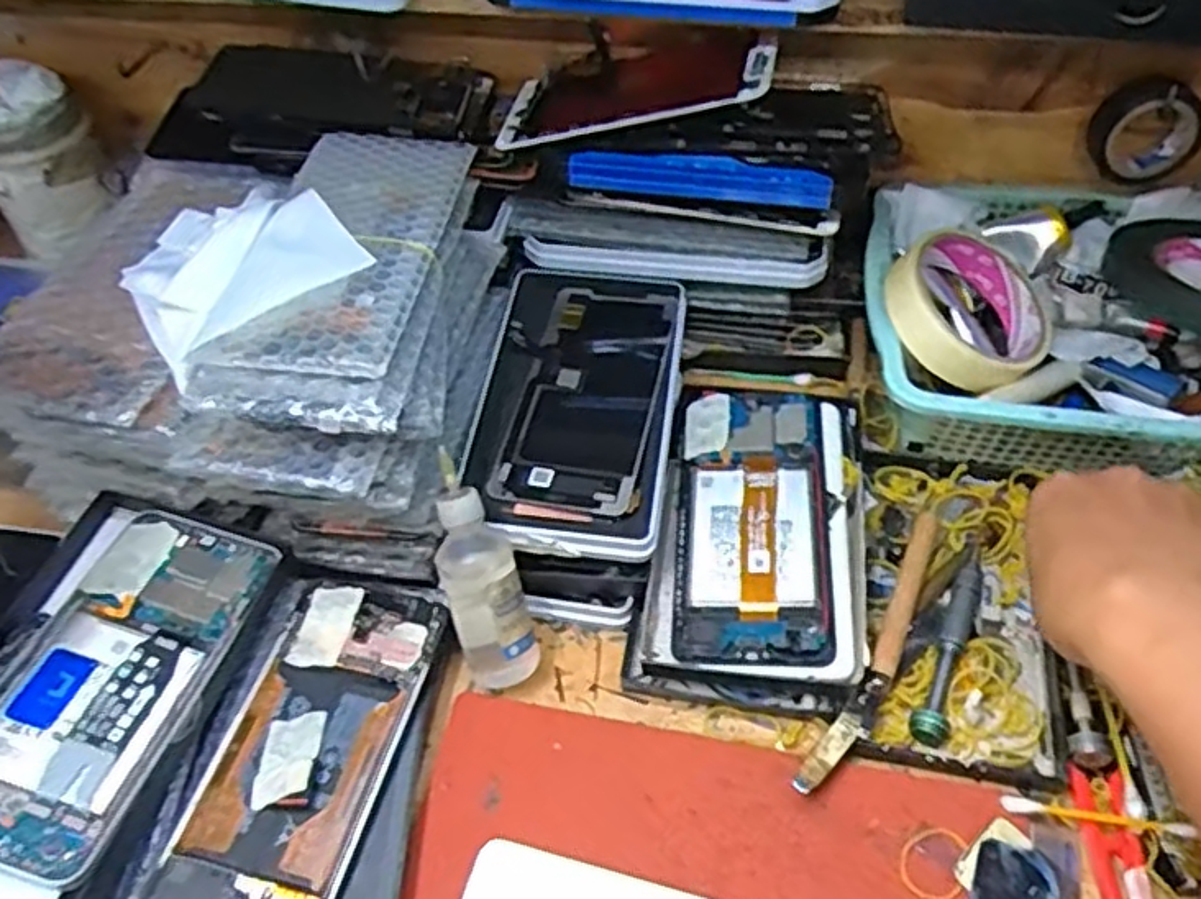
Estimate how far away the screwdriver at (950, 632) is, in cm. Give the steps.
Edges: (974, 542), (925, 745)
Real size across the view ≈ 9.8 cm
Apparent size = √((974 − 925)² + (745 − 542)²) = 209 px
Focal length ≈ 940 px
Distance from the camera = focal length × real size ÷ apparent size = 940 × 9.8 ÷ 209 = 44.1 cm
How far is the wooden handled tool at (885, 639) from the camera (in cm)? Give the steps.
Edges: (937, 516), (805, 796)
Real size across the view ≈ 14.1 cm
Apparent size = √((937 − 805)² + (796 − 516)²) = 310 px
Distance from the camera = focal length × real size ÷ apparent size = 940 × 14.1 ÷ 310 = 42.8 cm
